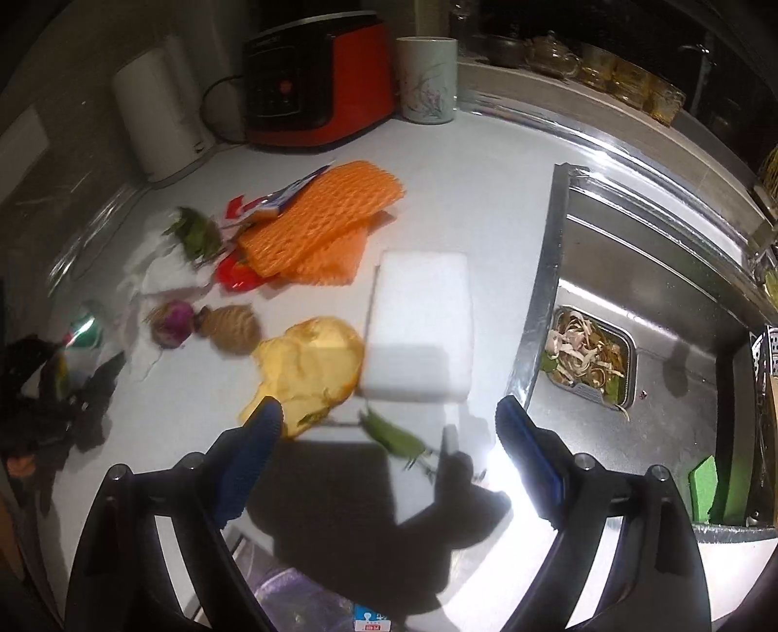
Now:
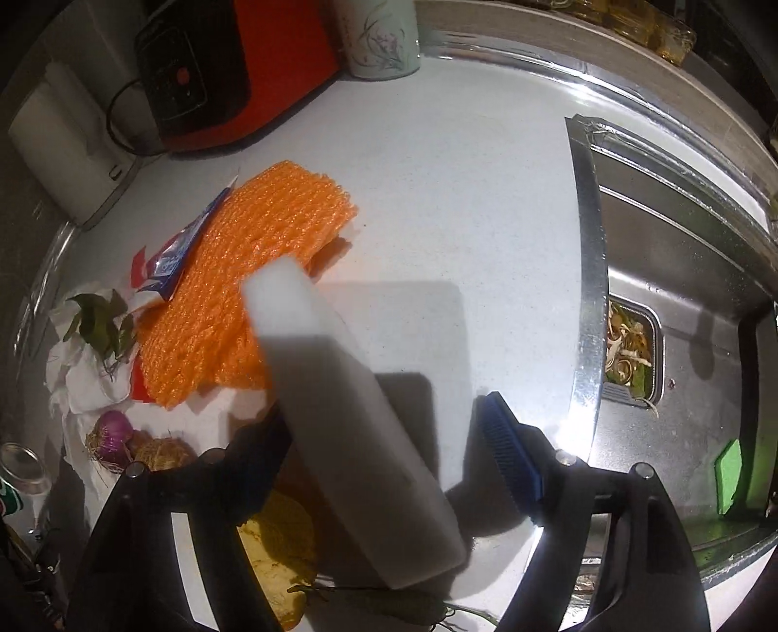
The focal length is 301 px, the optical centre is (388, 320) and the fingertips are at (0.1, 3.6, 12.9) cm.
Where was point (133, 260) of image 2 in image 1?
[229, 203]
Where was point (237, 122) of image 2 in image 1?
[317, 132]
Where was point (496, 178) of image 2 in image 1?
[493, 198]
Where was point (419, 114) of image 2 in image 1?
[448, 152]
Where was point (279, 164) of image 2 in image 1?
[359, 161]
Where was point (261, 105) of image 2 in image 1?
[338, 124]
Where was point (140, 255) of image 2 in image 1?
[237, 200]
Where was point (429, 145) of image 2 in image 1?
[452, 173]
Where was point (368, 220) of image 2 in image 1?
[408, 207]
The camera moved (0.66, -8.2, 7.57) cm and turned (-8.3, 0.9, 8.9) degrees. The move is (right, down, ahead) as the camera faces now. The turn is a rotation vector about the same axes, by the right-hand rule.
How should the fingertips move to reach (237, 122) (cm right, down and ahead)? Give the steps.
Same point in image 1: (317, 132)
Lens distortion: too large to triangulate
Estimated depth ≈ 19.9 cm
Right of the camera ≈ -13.5 cm
Down from the camera ≈ -17.7 cm
From the fingertips = (right, down, depth) − fingertips = (-13.5, -17.7, 19.9) − (0.1, 3.6, 12.9) = (-13.6, -21.3, 7.0) cm
Between the fingers? no
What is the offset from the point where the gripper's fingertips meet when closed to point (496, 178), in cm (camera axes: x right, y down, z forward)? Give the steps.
Same point in image 1: (493, 198)
Lens distortion: too large to triangulate
Estimated depth ≈ 17.0 cm
Right of the camera ≈ 7.0 cm
Down from the camera ≈ -9.2 cm
From the fingertips = (right, down, depth) − fingertips = (7.0, -9.2, 17.0) − (0.1, 3.6, 12.9) = (6.9, -12.8, 4.1) cm
Between the fingers? no
